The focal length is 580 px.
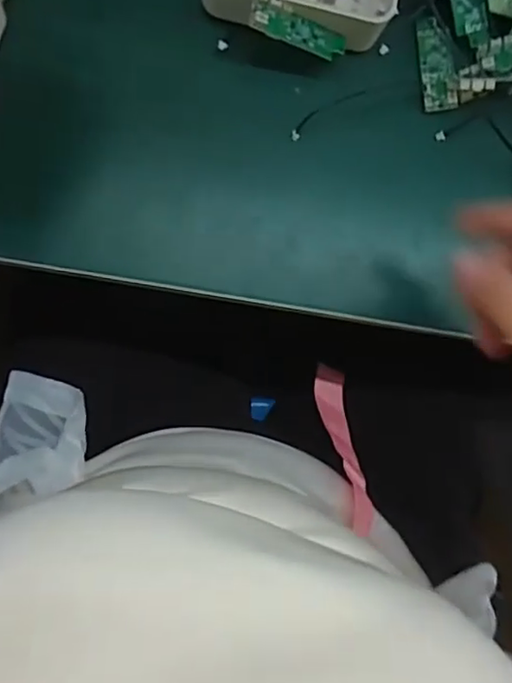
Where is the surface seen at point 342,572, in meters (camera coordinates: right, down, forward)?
(0.042, 0.109, 0.286)

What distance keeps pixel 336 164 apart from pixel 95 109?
0.167 meters

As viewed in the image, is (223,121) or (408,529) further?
(408,529)

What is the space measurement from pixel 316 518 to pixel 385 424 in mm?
178

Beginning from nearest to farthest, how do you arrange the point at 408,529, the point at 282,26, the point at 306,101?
the point at 282,26 < the point at 306,101 < the point at 408,529

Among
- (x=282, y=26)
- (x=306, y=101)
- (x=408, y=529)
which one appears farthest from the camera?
(x=408, y=529)

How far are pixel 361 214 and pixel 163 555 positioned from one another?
251 mm

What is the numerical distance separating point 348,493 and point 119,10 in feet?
1.219

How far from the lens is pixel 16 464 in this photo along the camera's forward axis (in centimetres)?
41.5

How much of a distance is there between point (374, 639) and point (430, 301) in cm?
22.2

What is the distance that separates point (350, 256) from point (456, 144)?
0.112m

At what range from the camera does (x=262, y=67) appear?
385 millimetres

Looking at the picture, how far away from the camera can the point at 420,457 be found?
0.506 m

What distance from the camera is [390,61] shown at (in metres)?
0.399

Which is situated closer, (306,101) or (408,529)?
(306,101)

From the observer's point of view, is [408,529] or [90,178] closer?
[90,178]

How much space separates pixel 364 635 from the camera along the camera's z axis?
25.7 centimetres

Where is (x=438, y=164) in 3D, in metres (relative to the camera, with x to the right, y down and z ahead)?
(0.130, -0.126, 0.399)

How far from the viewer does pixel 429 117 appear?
0.397 metres

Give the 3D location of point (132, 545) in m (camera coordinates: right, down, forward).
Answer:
(-0.055, 0.090, 0.269)

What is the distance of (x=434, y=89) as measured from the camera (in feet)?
1.293

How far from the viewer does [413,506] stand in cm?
50.6

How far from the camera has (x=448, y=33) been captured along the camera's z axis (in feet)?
1.296
